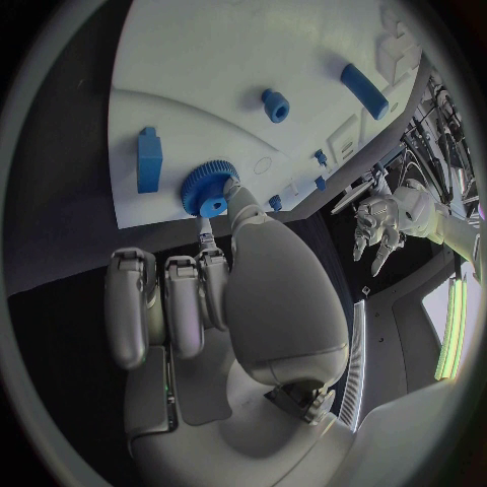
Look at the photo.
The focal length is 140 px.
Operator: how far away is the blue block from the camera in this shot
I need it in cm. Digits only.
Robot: 5
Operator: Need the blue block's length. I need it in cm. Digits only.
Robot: 3
